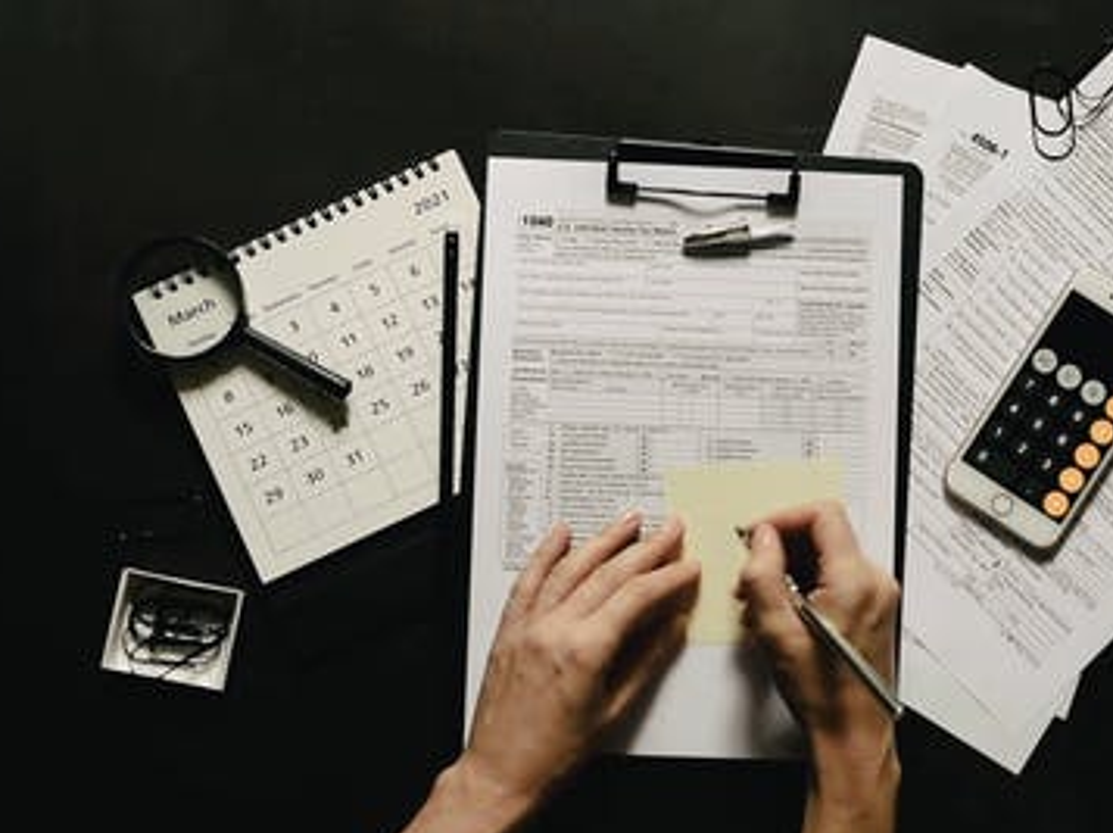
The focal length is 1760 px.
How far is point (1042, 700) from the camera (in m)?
0.907
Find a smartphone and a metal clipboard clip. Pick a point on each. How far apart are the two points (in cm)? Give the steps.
Smartphone: at (1064, 410), depth ≈ 91.1 cm
Metal clipboard clip: at (703, 163), depth ≈ 90.7 cm
Gap in the image plane ≈ 22.7 cm
Depth gap = 91.1 - 90.7 = 0.4 cm
Distance = √(gap in the image plane² + depth gap²) = √(22.7² + 0.4²) = 22.7 cm
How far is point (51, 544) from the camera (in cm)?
90.2
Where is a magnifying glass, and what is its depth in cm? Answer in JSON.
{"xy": [201, 310], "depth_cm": 90.4}
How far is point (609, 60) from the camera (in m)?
0.916
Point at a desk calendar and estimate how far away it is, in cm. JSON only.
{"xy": [363, 338], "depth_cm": 90.6}
